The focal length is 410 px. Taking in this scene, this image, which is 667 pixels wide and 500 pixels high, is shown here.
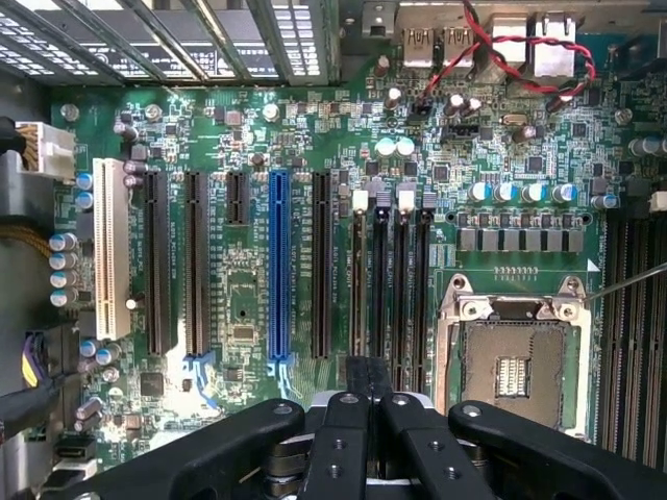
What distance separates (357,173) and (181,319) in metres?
0.116

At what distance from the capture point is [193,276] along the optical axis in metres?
0.202

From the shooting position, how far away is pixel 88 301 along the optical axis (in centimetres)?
20.8

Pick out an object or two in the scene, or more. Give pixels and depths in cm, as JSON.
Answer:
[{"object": "metal-framed processor socket", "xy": [517, 366], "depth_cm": 20.4}]

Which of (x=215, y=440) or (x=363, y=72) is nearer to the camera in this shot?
(x=215, y=440)

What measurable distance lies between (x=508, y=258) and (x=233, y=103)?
0.510ft

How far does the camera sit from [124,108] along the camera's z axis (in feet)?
0.664

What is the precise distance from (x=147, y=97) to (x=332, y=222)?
0.365 ft

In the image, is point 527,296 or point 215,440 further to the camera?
point 527,296

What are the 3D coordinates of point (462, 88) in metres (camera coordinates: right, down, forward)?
(0.063, -0.081, 0.197)

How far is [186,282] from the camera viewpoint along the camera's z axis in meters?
0.201

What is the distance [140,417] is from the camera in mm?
211

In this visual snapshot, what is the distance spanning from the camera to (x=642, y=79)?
197 mm

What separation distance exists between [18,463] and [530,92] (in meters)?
0.306

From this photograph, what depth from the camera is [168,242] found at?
0.675 ft

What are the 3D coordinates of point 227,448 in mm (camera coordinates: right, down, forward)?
(-22, 41, 87)

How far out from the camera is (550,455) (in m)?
0.084
